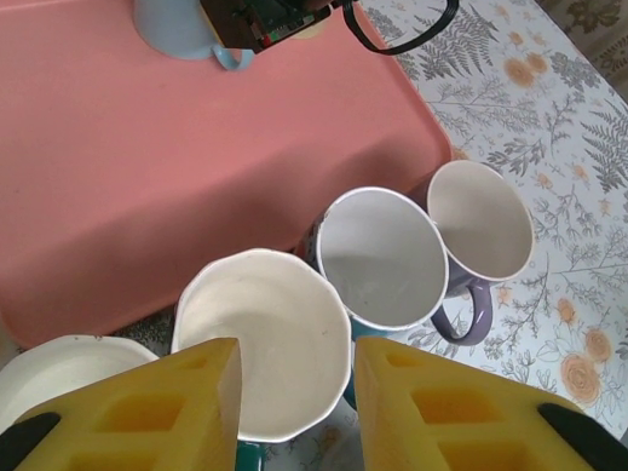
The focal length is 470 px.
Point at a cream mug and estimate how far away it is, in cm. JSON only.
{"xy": [261, 337], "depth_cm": 25.8}
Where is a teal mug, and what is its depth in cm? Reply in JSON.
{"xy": [379, 256], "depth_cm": 31.3}
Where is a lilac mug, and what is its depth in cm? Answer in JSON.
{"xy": [479, 219], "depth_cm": 36.3}
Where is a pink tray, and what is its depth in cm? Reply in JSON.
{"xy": [116, 161], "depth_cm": 33.7}
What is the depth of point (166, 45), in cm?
38.0
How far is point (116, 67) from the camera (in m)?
0.369
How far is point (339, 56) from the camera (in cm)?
45.5
